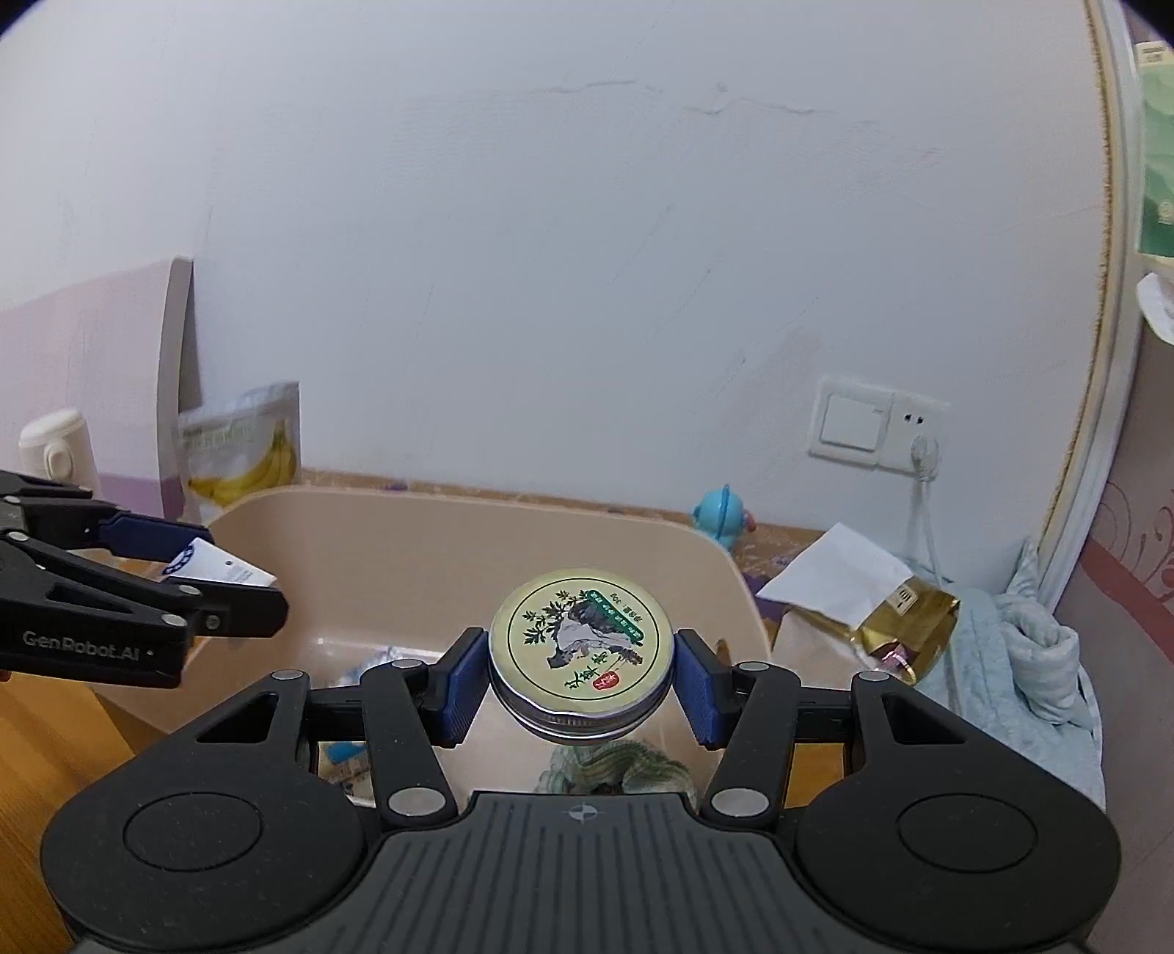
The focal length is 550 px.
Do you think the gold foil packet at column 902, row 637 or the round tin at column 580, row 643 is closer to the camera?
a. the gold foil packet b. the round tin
b
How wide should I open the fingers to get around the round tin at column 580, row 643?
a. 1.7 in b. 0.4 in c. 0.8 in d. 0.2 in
a
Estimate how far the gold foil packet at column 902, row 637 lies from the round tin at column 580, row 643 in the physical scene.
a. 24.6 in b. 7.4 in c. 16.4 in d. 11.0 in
d
